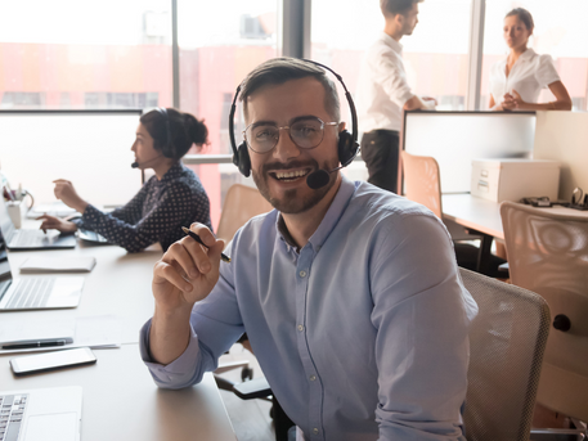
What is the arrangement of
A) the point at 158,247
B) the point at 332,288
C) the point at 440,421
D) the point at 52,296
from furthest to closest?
the point at 158,247
the point at 52,296
the point at 332,288
the point at 440,421

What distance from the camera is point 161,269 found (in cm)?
98

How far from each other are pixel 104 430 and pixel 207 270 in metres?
0.29

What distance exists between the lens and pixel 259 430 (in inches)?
83.7

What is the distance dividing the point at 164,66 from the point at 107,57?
38cm

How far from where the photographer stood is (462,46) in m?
4.68

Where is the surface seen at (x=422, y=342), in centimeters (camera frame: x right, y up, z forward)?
(18, -17, 83)

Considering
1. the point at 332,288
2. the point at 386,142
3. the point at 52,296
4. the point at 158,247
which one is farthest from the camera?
the point at 386,142

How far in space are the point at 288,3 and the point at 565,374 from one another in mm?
3383

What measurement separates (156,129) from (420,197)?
133cm

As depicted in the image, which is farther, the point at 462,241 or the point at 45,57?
the point at 45,57

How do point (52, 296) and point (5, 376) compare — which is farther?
point (52, 296)

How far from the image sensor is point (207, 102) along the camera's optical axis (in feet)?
14.1

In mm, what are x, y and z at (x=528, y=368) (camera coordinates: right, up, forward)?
(366, -231, 938)

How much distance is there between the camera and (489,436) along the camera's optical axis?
39.3 inches

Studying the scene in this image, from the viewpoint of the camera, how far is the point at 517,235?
1749mm

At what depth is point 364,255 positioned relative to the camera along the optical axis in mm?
937

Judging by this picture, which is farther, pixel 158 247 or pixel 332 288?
pixel 158 247

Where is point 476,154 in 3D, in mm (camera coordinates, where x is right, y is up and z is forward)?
(1017, 365, 3333)

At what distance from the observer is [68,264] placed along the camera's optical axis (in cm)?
193

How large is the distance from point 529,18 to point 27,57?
125 inches

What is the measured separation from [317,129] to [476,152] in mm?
2476

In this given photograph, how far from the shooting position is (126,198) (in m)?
3.33
